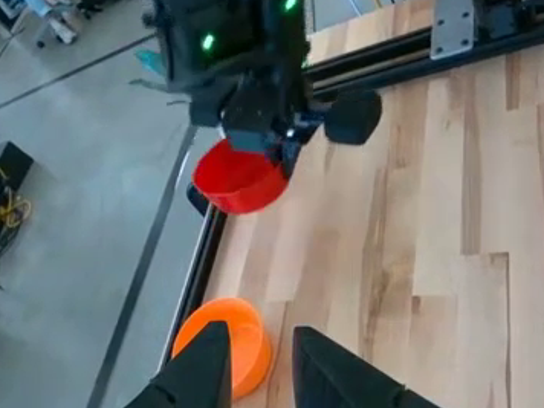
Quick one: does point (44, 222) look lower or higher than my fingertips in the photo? higher
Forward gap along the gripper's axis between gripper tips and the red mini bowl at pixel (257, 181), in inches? 15 inches
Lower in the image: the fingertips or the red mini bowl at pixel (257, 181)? the fingertips
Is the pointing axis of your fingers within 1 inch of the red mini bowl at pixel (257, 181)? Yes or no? no
